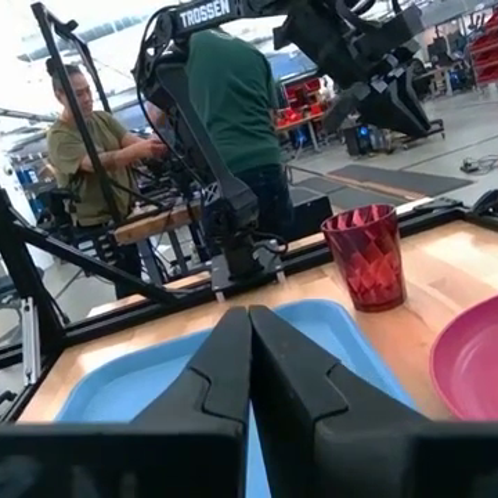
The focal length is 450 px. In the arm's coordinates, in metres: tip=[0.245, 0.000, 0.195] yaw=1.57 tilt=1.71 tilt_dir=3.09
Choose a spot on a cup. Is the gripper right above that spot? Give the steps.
Cup: at (360, 230)
Going straight down, the gripper lands: below the picture
Error right in the picture ≈ 0.137 m
Error up in the picture ≈ 0.402 m
Picture right, in the arm's axes = (cos(yaw), sin(yaw)) = (cos(1.57), sin(1.57)) = (0.001, 1.000)
Picture up, in the arm's axes = (-sin(yaw), cos(yaw)) = (-1.000, 0.001)
Move = error right * picture right + error up * picture up = 0.137 * (0.001, 1.000) + 0.402 * (-1.000, 0.001) = (-0.402, 0.137) m
Target = tip + move = (0.245, 0.000) + (-0.402, 0.137) = (-0.157, 0.137) m
Distance to move = sqrt((-0.402)^2 + 0.137^2) = 0.425 m
Lined up (within 0.02 m)? 0.425 >= 0.02, so no
